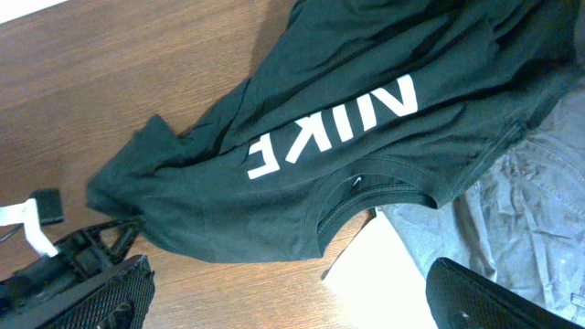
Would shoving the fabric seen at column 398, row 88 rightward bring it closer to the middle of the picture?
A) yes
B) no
B
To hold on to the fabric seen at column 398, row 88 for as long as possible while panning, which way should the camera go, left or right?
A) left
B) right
B
